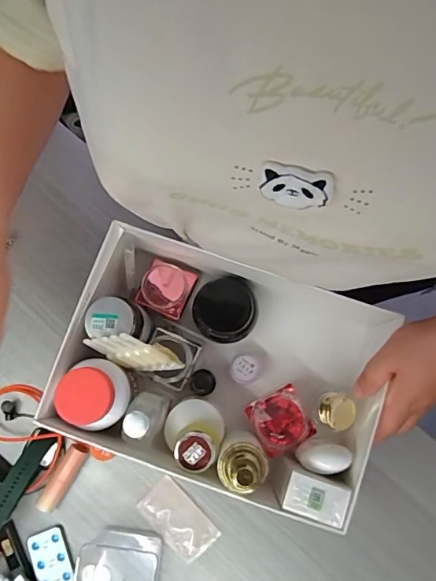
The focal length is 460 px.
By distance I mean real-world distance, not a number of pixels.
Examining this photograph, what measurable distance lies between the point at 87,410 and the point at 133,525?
0.186 metres

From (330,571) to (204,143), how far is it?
47.9 cm

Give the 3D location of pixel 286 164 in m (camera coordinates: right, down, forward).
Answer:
(0.037, -0.069, 0.253)

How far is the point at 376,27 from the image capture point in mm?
193

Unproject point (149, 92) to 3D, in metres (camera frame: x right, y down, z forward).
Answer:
(-0.035, -0.102, 0.237)

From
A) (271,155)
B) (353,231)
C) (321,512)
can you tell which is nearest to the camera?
(271,155)

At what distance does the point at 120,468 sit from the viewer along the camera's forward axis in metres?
0.518

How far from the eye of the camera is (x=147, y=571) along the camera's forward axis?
495 mm

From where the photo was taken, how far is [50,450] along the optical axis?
51.3 cm

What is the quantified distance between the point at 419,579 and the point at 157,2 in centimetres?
59.2

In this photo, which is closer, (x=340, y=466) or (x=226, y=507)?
(x=340, y=466)

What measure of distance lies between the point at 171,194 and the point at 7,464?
0.393m

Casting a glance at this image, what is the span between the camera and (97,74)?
9.77 inches

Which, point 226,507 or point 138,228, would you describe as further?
point 226,507

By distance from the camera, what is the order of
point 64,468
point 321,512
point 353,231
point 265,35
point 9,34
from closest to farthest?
point 265,35
point 353,231
point 9,34
point 321,512
point 64,468

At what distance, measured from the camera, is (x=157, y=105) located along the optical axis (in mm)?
240

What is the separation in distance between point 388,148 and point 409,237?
61 millimetres

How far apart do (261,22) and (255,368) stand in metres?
0.367

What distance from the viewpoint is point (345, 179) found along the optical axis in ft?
0.829

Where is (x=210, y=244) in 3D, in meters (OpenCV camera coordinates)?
(-0.007, -0.042, 0.415)

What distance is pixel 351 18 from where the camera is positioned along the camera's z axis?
0.631ft

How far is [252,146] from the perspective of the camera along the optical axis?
249mm

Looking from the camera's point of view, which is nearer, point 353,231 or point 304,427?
point 353,231
